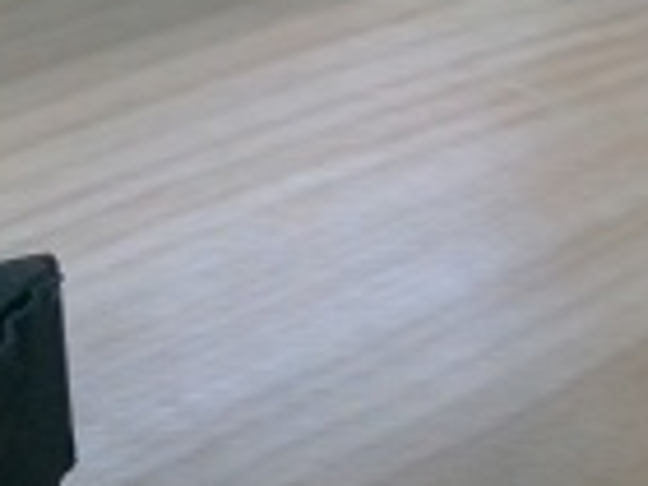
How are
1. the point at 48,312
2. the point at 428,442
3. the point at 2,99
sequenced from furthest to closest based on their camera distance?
the point at 2,99, the point at 428,442, the point at 48,312

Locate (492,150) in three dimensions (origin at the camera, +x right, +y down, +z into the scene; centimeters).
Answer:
(2.5, -1.4, 15.1)

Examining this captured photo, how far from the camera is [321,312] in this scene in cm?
13.2

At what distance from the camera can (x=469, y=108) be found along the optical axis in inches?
6.11

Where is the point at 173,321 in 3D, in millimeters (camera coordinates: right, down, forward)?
(-19, 10, 128)

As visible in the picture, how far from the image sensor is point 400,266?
13.7 centimetres

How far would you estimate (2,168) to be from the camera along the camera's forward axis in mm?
139

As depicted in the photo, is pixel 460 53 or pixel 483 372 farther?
pixel 460 53

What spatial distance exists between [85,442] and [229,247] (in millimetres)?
33

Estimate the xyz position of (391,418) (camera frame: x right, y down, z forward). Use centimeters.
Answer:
(0.8, 2.2, 12.4)

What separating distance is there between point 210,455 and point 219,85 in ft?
0.195

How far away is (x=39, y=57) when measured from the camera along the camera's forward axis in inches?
5.95

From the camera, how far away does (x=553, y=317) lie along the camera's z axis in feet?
0.444

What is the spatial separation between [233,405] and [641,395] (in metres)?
0.052

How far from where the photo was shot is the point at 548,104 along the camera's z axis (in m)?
0.157

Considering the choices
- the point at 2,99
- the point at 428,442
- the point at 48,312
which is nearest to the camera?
the point at 48,312

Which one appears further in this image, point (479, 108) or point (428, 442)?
point (479, 108)

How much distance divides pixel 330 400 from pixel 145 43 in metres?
0.065

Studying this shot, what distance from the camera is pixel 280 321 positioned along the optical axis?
0.426ft

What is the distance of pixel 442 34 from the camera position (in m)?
0.164
